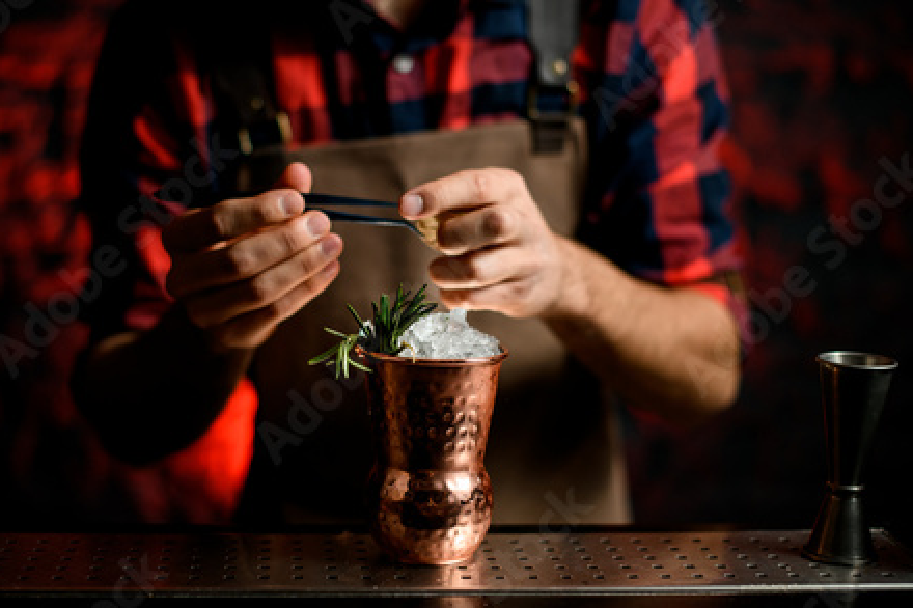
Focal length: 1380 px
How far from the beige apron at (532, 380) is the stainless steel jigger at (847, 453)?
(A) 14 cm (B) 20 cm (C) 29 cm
(C)
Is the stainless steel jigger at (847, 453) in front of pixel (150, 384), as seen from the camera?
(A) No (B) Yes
(B)
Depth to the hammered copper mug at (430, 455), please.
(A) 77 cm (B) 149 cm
(A)
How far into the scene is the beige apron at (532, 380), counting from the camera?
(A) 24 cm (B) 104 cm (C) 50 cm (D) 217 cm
(B)
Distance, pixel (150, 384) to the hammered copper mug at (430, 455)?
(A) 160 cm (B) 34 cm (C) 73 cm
(B)
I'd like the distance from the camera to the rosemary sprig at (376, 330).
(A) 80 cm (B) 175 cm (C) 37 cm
(A)
